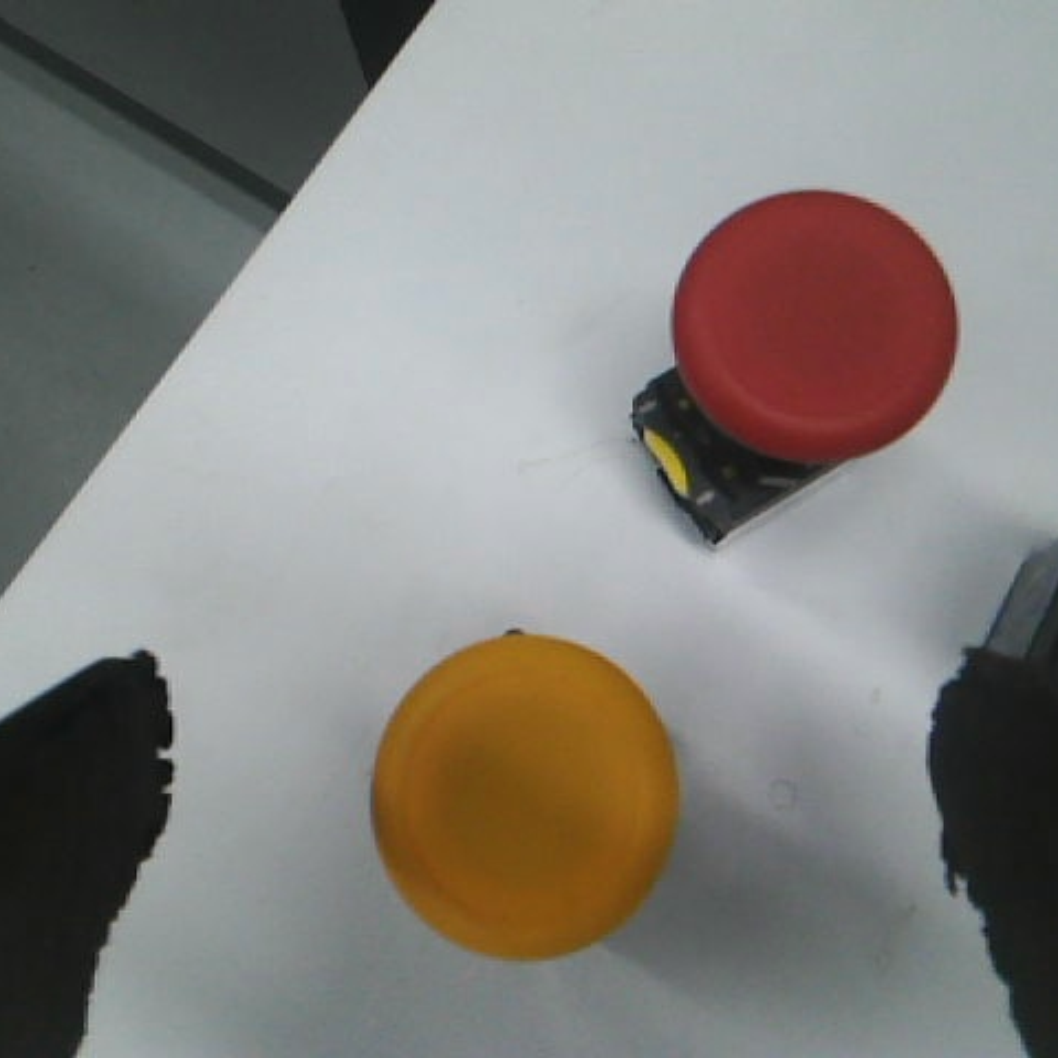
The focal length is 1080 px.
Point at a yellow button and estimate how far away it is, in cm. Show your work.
Position in the image: (523, 770)
Edge pixels: (525, 635), (525, 957)
Apparent size = 957 - 635 = 322 px
True size ~ 3.8 cm
Distance from the camera = focal length * true size / apparent size = 1080 * 3.8 / 322 = 12.7 cm
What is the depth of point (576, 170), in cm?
23.4
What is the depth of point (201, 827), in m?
0.205
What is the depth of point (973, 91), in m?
0.236
